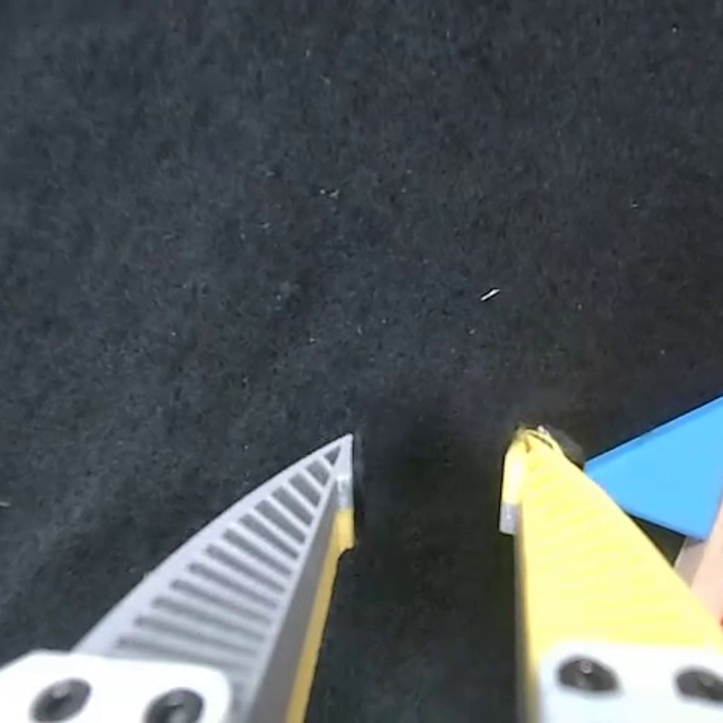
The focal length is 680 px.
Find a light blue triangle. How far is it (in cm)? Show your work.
Location: (671, 460)
Opposite edges: (663, 423), (712, 525)
Size in the image = sqrt((712 - 663)^2 + (525 - 423)^2) = 113 px
Real size ≈ 2.4 cm
Distance = focal length * real size / size in the image = 680 * 2.4 / 113 = 14.4 cm
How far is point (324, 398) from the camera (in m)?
0.145
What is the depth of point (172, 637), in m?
0.085
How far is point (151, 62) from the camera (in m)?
0.144
